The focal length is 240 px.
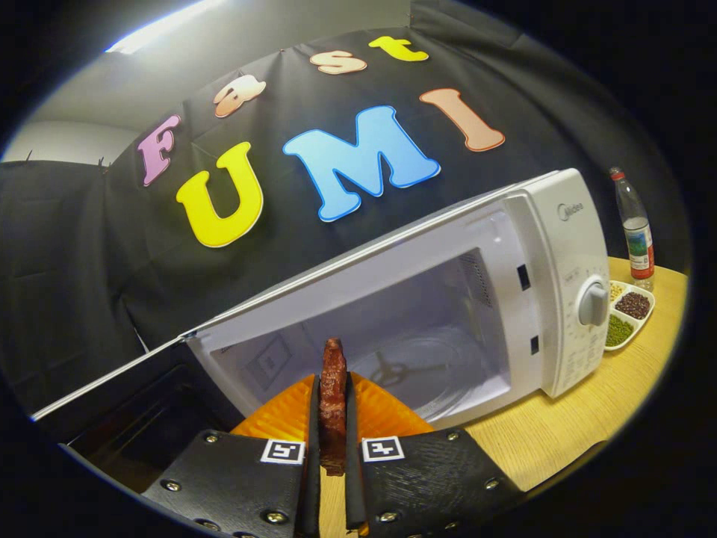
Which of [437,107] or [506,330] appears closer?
[506,330]

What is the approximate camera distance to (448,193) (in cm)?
55.4

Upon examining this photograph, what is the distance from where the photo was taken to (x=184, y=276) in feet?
2.03

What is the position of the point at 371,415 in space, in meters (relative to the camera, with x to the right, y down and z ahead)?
(0.008, 0.077, 0.094)

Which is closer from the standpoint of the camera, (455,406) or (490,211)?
(490,211)

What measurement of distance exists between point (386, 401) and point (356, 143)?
25.56 inches

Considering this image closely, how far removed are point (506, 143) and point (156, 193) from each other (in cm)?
117.7

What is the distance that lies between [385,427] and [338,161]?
63.1 cm

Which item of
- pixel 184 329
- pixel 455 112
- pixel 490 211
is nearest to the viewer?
pixel 490 211

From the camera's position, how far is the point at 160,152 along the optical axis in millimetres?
629

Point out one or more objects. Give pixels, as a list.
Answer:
- white divided dish (628, 314)
- white microwave (557, 284)
- wooden table (565, 433)
- plastic bottle (635, 232)
- glass turntable (438, 373)

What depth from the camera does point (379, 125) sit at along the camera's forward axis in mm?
561

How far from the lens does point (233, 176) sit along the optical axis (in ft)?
1.98

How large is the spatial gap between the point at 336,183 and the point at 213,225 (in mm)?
376

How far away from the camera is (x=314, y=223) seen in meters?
0.59

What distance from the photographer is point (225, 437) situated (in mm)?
57

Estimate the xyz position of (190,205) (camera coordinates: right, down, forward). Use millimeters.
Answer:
(-518, -240, 615)

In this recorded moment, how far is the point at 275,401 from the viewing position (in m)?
0.10
